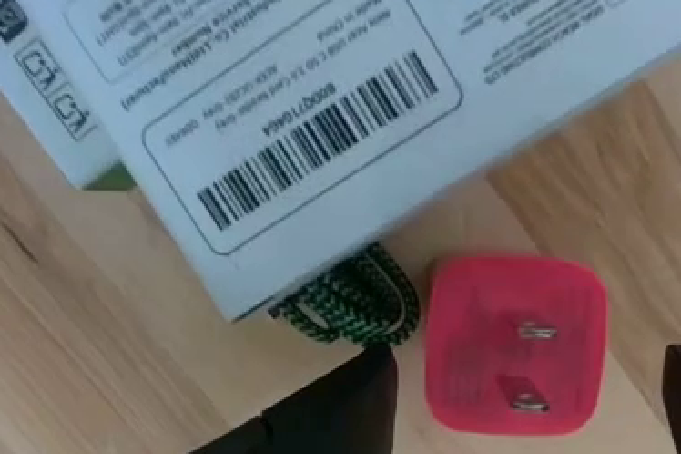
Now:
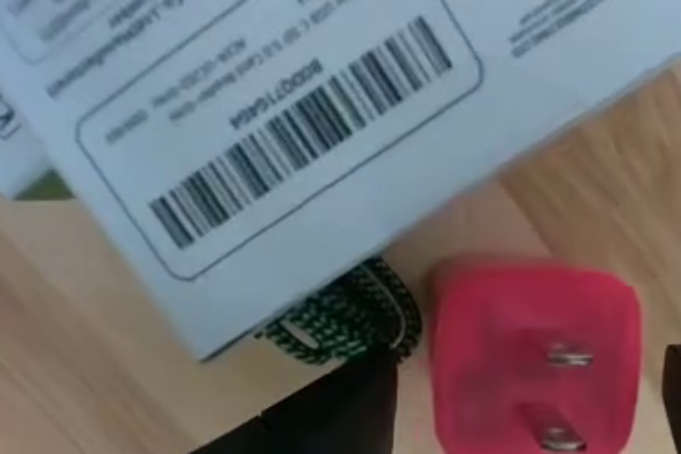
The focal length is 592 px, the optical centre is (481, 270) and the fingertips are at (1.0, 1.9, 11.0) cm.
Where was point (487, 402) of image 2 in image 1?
[471, 374]
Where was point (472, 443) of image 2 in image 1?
[459, 409]
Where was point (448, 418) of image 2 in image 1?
[438, 387]
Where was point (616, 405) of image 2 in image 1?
[584, 379]
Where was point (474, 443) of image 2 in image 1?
[460, 409]
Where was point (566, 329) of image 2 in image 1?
[542, 312]
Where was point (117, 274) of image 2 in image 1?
[160, 255]
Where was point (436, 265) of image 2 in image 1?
[435, 257]
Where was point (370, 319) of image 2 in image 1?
[373, 304]
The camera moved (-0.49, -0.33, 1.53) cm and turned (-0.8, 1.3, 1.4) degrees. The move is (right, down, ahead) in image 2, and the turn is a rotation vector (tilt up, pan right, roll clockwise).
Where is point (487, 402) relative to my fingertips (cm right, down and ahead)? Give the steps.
Same point in image 1: (471, 374)
Lens distortion: small
Corrected for the turn = (471, 374) rotated by (0.8, -1.3, -1.4) degrees = (460, 366)
Parallax in y = 366 - 402 = -36 px
Pixels from centre = 366 - 270 = 96 px
Depth = (focal length * move down - pixels from centre * move ahead) / parallax = (592 * (-0.33) - 96 * 1.53) / (-36) = (-195.36 - 146.88) / (-36) = -342.24 / (-36) = 9.5 cm
Right of the camera = (x - centre x) * depth / focal length = (487 - 481) * 9.5 / 592 = 0.1 cm
Down from the camera = (y - centre y) * depth / focal length = (402 - 270) * 9.5 / 592 = 2.1 cm
Offset = (right, down, depth) - fingertips = (0.1, 2.1, 9.5) - (1.0, 1.9, 11.0) = (-0.9, 0.2, -1.5) cm
Between the fingers? yes
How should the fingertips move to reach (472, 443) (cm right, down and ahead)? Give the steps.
Same point in image 1: (459, 409)
Lens distortion: small
Corrected for the turn = (459, 409) rotated by (0.8, -1.3, -1.4) degrees = (449, 401)
Parallax in y = 401 - 443 = -42 px
Pixels from centre = 401 - 270 = 131 px
Depth = (focal length * move down - pixels from centre * move ahead) / parallax = (592 * (-0.33) - 131 * 1.53) / (-42) = (-195.36 - 200.43) / (-42) = -395.79 / (-42) = 9.4 cm
Right of the camera = (x - centre x) * depth / focal length = (472 - 481) * 9.4 / 592 = -0.1 cm
Down from the camera = (y - centre y) * depth / focal length = (443 - 270) * 9.4 / 592 = 2.7 cm
Offset = (right, down, depth) - fingertips = (-0.1, 2.7, 9.4) - (1.0, 1.9, 11.0) = (-1.1, 0.8, -1.6) cm
Between the fingers? yes
